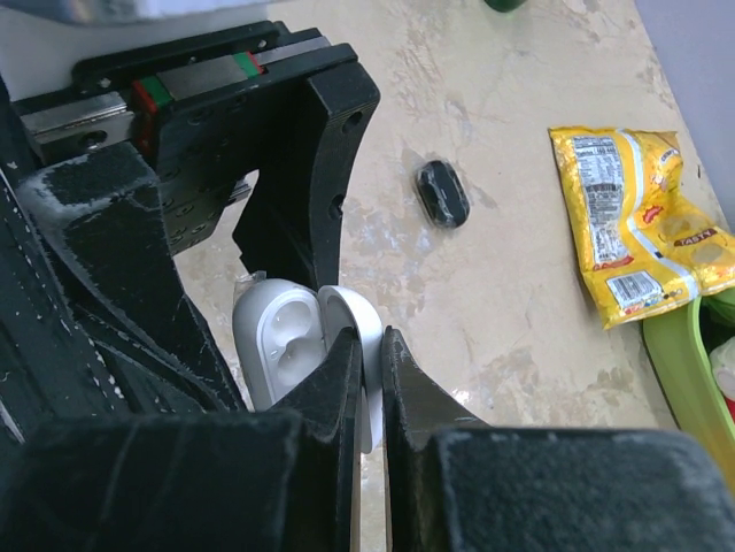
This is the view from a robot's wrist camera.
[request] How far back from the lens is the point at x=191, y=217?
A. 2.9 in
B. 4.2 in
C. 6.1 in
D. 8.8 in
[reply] C. 6.1 in
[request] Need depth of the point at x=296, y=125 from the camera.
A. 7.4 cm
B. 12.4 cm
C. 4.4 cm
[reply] B. 12.4 cm
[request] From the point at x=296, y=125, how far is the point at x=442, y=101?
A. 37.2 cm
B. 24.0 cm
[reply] A. 37.2 cm
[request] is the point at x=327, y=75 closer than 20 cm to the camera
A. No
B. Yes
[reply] B. Yes
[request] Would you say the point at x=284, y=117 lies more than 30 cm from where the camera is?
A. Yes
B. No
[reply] B. No
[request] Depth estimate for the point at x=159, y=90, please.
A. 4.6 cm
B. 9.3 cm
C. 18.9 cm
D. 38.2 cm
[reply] B. 9.3 cm
